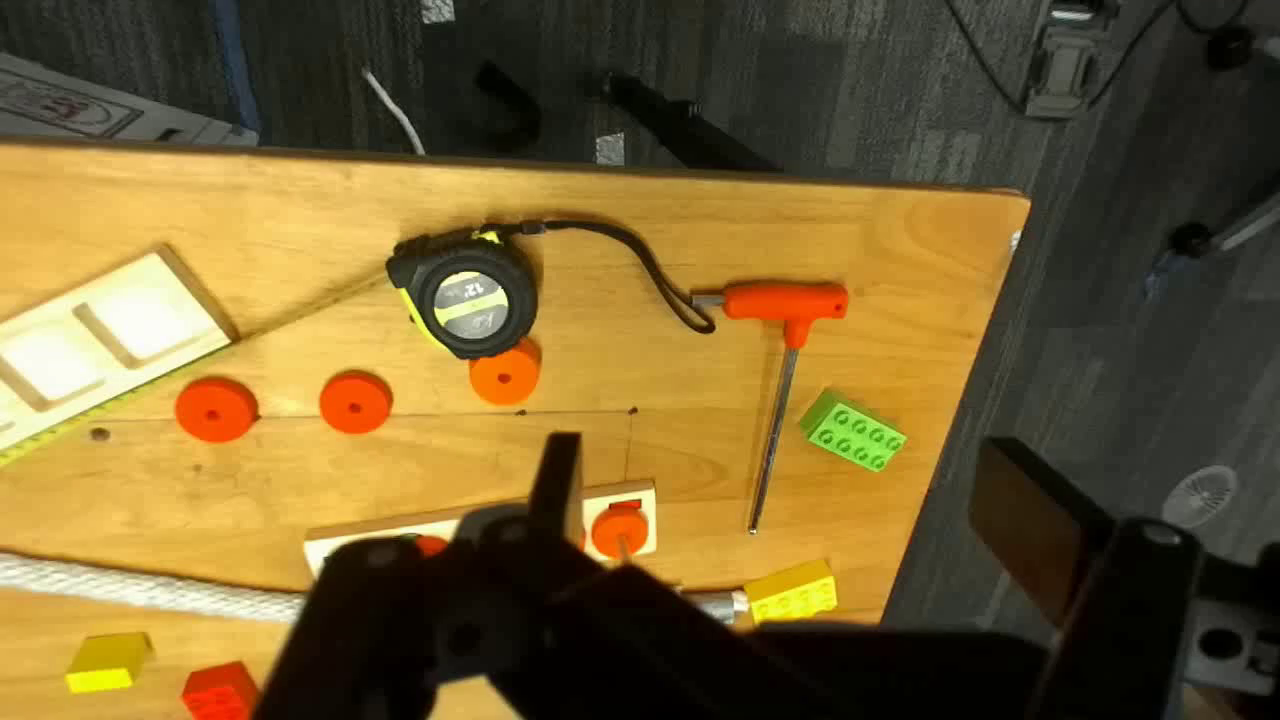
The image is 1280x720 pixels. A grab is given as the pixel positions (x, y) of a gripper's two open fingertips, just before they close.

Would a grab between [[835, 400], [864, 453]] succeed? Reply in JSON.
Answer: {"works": false, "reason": "too_narrow"}

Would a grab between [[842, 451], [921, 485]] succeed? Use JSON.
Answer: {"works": false, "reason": "finger_hits_object"}

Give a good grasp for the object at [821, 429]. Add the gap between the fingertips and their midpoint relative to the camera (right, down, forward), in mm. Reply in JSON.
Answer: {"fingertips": [[827, 458], [875, 395]], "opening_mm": 54, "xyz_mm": [139, 42, 492]}

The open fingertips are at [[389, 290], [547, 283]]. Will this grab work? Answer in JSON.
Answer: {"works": true}

